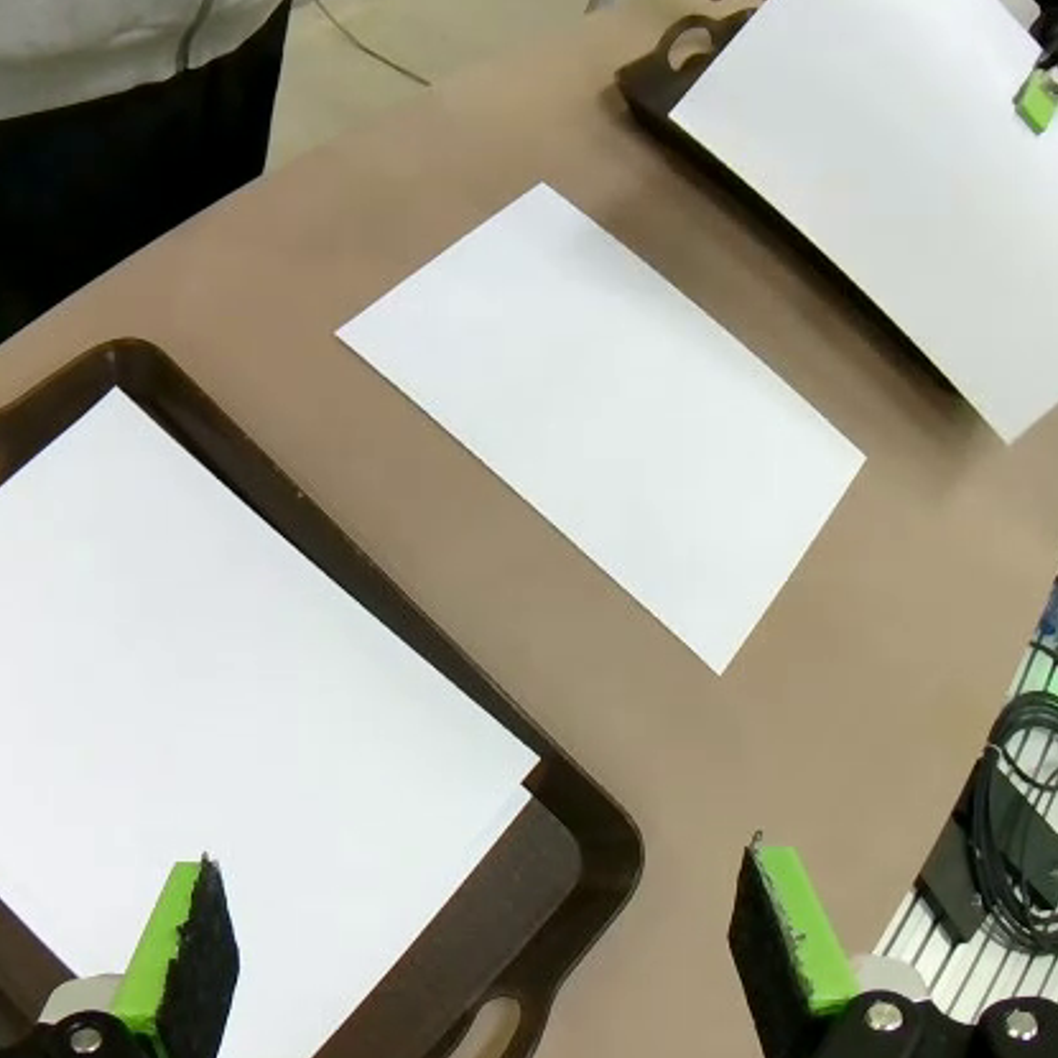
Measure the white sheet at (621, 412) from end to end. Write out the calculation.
Physical size ~ 29.5 cm
Edges: (444, 254), (794, 566)
Apparent size = sqrt((794 - 444)**2 + (566 - 254)**2) = 469 px
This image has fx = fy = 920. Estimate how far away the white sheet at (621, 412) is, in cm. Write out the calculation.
Distance = focal length * physical size / apparent size = 920 * 29.5 / 469 = 57.9 cm
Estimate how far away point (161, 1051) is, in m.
0.097
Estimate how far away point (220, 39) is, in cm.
58.9
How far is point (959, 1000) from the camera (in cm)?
61.0
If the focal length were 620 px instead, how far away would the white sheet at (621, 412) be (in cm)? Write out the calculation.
Distance = focal length * physical size / apparent size = 620 * 29.5 / 469 = 39.0 cm
